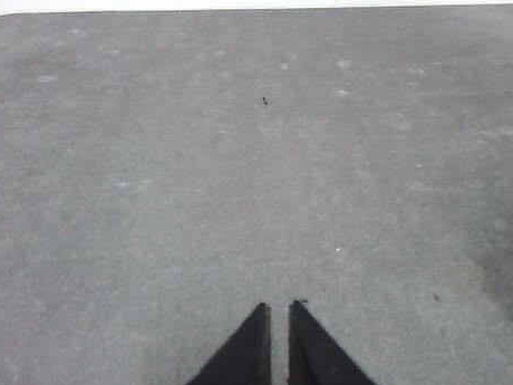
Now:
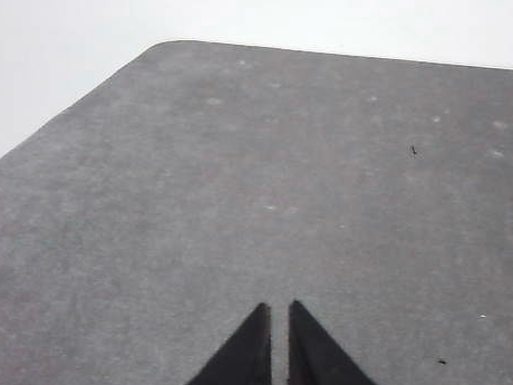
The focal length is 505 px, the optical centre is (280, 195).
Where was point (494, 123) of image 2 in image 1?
[338, 62]
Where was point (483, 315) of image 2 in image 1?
[338, 248]
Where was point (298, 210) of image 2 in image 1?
[152, 181]
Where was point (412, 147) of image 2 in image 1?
[263, 99]
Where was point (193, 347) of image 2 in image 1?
[49, 348]
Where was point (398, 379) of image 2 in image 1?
hidden
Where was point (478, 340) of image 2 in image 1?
[336, 273]
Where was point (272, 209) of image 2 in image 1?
[124, 185]
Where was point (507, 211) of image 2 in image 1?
[355, 146]
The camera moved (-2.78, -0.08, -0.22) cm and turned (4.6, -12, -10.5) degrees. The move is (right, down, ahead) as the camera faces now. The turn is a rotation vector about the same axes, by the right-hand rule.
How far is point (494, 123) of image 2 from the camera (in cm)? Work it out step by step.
In image 1: (338, 62)
Lens distortion: small
With the camera's turn undone = (338, 62) rotated by (-4.6, 12, 10.5) degrees = (468, 122)
Disparity in x = 468 − 494 = -26 px
Pixels from centre = 468 − 280 = 188 px
Depth = (focal length × move right − pixels from centre × move ahead) ÷ disparity = (505 × (-2.78) − 188 × (-0.22)) ÷ (-26) = (-1403.9 − (-41.36)) ÷ (-26) = -1362.54 ÷ (-26) = 52.4 cm
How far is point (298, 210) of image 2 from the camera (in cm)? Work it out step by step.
In image 1: (152, 181)
Lens distortion: small
With the camera's turn undone = (152, 181) rotated by (-4.6, 12, 10.5) degrees = (261, 208)
Disparity in x = 261 − 298 = -37 px
Pixels from centre = 261 − 280 = -19 px
Depth = (focal length × move right − pixels from centre × move ahead) ÷ disparity = (505 × (-2.78) − (-19) × (-0.22)) ÷ (-37) = (-1403.9 − 4.18) ÷ (-37) = -1408.08 ÷ (-37) = 38.1 cm
